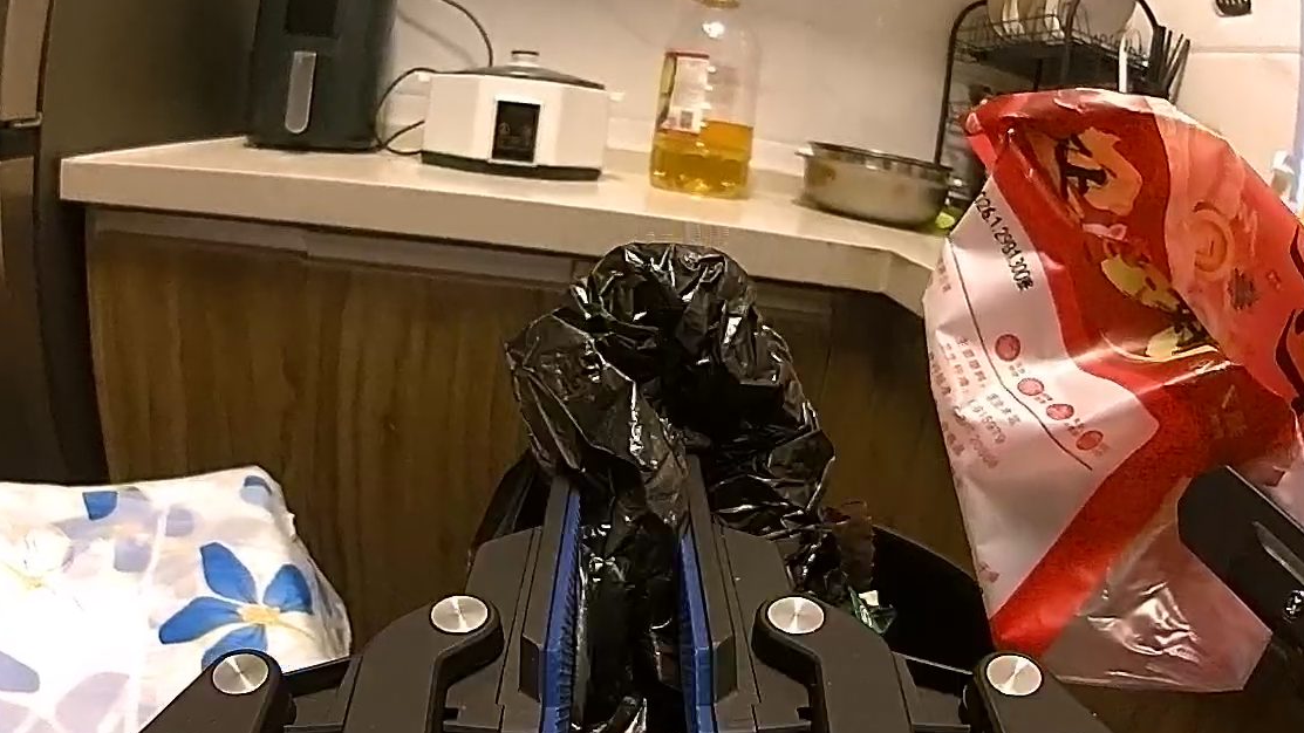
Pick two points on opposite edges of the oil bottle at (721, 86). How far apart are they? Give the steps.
Real size: about 15.1 cm
Edges: (660, 79), (757, 91)
Size in the image = sqrt((757 - 660)^2 + (91 - 79)^2) = 98 px
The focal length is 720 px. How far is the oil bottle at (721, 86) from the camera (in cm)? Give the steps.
Depth = focal length * real size / size in the image = 720 * 15.1 / 98 = 110.9 cm
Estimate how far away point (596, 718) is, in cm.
9.2
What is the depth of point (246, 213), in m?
0.685
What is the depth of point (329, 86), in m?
0.954
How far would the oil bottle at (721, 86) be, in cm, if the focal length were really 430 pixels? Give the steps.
Depth = focal length * real size / size in the image = 430 * 15.1 / 98 = 66.3 cm
